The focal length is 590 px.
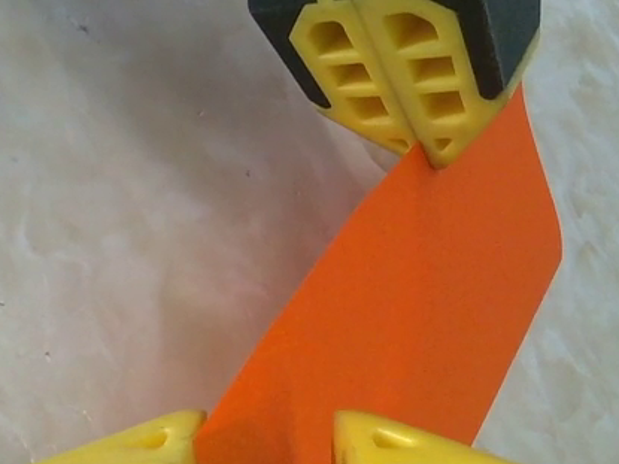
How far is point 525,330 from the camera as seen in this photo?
0.224m

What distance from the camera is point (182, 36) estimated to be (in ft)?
0.657

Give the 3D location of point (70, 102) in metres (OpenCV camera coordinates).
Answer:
(-0.070, -0.038, 0.167)

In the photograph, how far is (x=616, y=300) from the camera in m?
0.275

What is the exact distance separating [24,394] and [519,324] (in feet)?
0.547

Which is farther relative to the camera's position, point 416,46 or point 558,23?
point 558,23

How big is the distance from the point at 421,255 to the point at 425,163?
24 millimetres

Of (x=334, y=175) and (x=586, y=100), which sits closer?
(x=334, y=175)

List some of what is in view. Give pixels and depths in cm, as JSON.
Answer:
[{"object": "paper", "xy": [418, 302], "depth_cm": 15.2}]

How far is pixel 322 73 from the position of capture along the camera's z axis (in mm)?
141

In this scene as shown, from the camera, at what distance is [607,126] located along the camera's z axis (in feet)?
1.125

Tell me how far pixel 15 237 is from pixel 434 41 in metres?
0.110

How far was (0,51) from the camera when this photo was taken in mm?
161

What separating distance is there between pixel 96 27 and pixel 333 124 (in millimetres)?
91

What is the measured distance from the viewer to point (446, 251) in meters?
0.166

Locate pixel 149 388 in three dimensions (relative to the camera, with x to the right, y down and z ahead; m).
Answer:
(-0.041, 0.040, 0.147)

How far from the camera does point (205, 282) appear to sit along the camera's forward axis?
16.7 cm
